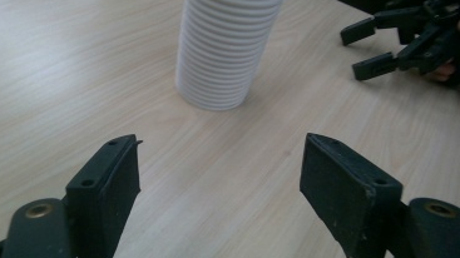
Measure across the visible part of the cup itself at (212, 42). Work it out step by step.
Physical size ≈ 6.9 cm
Opposite edges: (179, 38), (263, 49)
Size in the image = √((263 − 179)² + (49 − 38)²) = 85 px
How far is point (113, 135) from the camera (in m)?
0.216
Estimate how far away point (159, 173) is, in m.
0.201
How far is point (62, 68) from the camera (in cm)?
25.7
